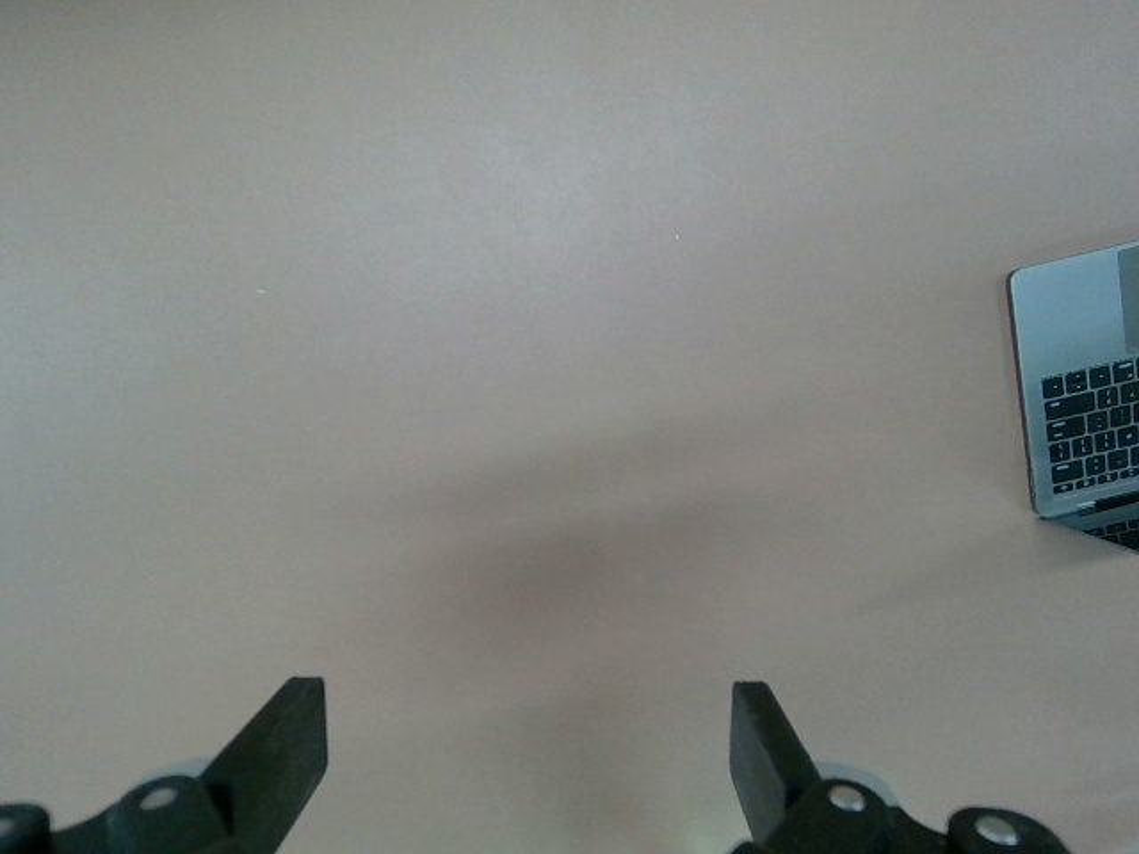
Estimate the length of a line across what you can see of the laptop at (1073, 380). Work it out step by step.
Physical size ≈ 22.4 cm
Edges: (1073, 257), (1073, 527)
Size in the image = 527 − 257 = 270 px
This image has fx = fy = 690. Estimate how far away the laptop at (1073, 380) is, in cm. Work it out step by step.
Depth = focal length × physical size / size in the image = 690 × 22.4 / 270 = 57.2 cm
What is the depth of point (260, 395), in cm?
55.7
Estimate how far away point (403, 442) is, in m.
0.56
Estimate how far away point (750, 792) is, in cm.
13.0
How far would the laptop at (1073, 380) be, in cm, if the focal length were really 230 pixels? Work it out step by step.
Depth = focal length × physical size / size in the image = 230 × 22.4 / 270 = 19.1 cm
